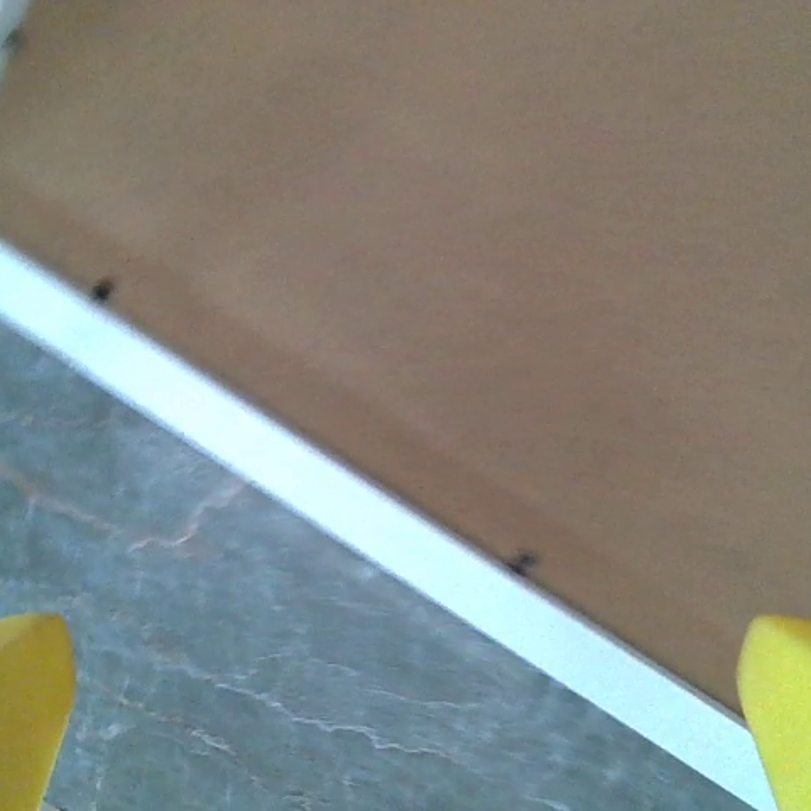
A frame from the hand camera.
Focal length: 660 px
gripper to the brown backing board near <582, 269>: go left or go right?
right

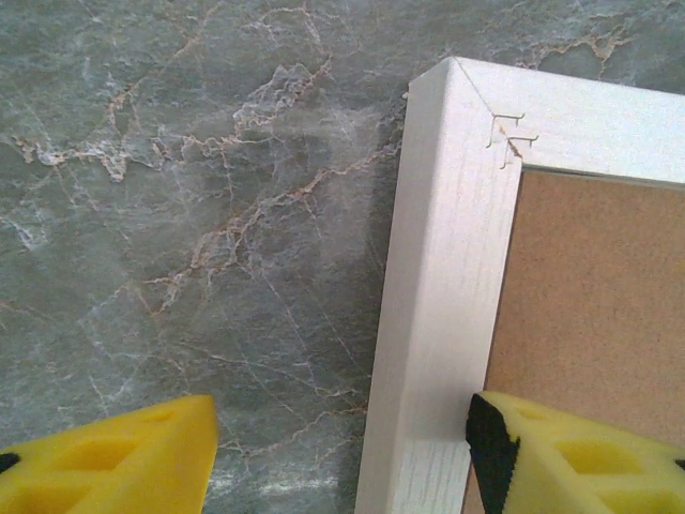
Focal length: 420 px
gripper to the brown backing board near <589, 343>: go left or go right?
right

